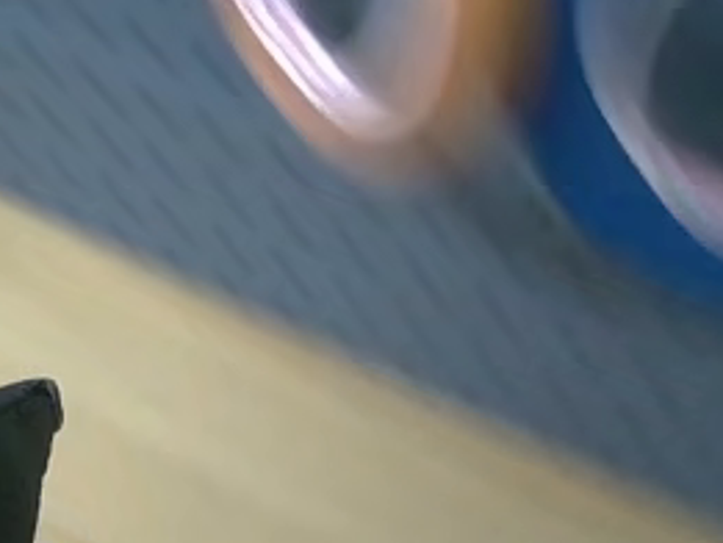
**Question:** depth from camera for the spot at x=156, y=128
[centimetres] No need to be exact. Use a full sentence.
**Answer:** From where the picture was taken, the spot at x=156, y=128 is about 34 centimetres away.

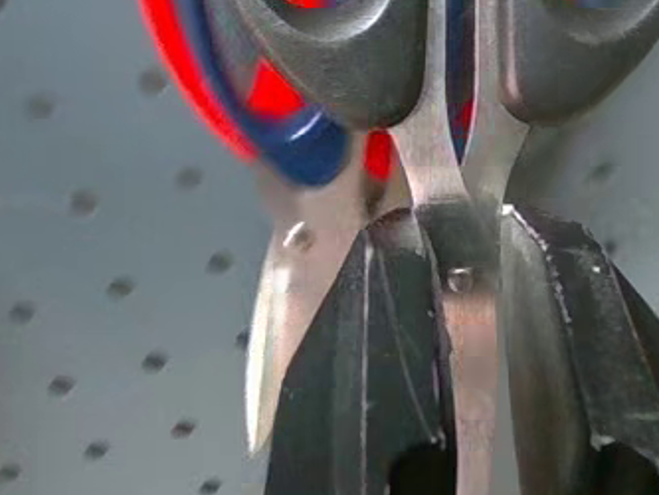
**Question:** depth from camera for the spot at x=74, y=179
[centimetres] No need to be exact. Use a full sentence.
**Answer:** From where the picture was taken, the spot at x=74, y=179 is about 18 centimetres away.

